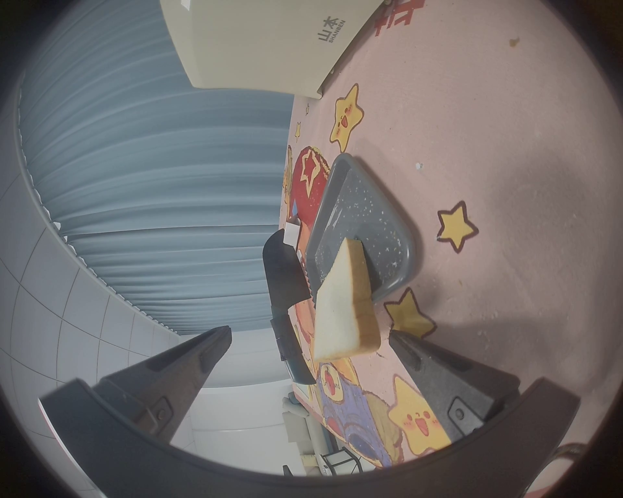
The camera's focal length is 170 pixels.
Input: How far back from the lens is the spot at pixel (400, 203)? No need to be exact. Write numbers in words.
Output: Eight centimetres
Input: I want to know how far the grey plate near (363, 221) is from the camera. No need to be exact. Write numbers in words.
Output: Eleven centimetres
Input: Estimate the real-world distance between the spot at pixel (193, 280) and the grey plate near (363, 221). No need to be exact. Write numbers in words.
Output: One hundred ninety-six centimetres
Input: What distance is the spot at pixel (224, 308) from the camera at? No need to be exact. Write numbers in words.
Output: Two hundred twenty-three centimetres
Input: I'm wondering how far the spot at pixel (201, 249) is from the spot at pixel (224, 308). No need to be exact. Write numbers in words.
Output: One hundred thirty-eight centimetres
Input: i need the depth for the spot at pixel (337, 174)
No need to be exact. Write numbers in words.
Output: Thirteen centimetres
